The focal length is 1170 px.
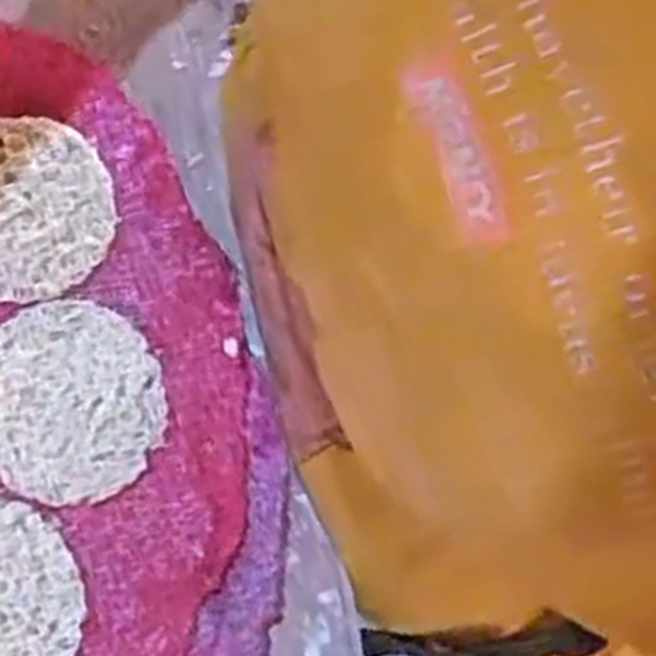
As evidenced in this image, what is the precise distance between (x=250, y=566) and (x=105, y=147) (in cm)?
18.8

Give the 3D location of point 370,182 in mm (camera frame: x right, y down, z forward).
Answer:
(11, -41, 325)

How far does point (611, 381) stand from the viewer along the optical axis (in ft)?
0.92

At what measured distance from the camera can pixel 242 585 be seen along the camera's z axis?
1.504 ft

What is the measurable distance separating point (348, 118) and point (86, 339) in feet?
0.63

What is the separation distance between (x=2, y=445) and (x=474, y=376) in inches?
8.95

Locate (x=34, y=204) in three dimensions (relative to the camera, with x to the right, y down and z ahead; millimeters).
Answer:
(-125, -52, 483)

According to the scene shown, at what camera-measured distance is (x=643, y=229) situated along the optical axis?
0.888 feet

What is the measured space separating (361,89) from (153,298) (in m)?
0.19

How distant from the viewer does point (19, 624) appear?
44.1cm

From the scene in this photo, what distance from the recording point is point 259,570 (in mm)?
462

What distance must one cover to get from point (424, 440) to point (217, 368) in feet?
0.53

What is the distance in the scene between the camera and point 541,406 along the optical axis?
0.29 m

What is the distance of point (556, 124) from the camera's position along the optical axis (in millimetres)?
282

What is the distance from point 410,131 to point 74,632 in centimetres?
24.5

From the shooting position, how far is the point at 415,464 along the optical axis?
343 mm

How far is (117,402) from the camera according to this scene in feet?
1.54

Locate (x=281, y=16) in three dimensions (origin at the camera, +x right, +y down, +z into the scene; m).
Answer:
(-0.014, -0.094, 0.346)
